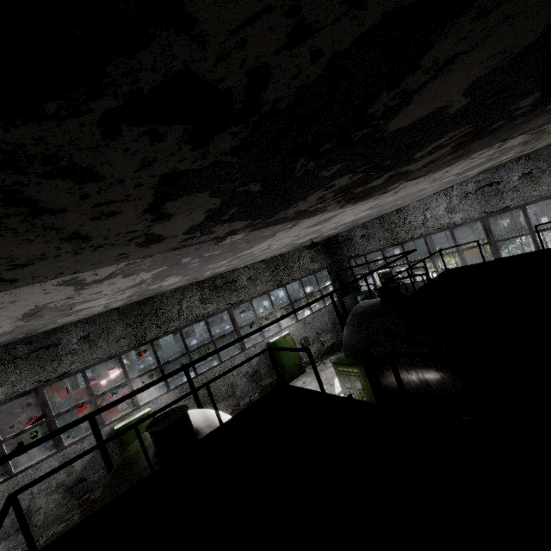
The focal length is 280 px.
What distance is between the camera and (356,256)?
18328mm

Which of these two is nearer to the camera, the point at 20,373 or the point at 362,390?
the point at 362,390

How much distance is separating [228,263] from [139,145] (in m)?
9.19

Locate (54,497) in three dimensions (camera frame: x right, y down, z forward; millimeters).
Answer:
(-7677, 7707, 9578)

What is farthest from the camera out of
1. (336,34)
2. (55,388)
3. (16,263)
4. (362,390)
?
(55,388)

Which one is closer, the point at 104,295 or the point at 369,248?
the point at 104,295

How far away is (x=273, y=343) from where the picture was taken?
15039mm

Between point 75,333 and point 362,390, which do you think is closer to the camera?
point 362,390

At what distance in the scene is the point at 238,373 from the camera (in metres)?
14.1

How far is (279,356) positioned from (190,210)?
13.3 metres

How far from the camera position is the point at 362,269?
54.6m

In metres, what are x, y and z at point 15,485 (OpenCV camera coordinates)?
(-8.62, 6.94, 9.12)

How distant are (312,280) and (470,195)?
48.3 ft

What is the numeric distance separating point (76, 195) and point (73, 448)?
1241 cm

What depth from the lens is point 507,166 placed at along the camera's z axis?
11.3 metres

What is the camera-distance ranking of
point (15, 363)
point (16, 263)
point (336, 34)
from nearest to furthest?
point (336, 34), point (16, 263), point (15, 363)

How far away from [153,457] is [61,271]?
360cm

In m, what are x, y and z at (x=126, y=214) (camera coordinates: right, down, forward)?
(-1.27, -0.52, 2.34)

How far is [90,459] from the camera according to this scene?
33.8 ft

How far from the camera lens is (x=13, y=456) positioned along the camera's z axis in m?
5.07

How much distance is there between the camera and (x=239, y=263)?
1223cm

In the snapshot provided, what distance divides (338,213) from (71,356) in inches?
437

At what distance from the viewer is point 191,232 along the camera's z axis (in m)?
3.77
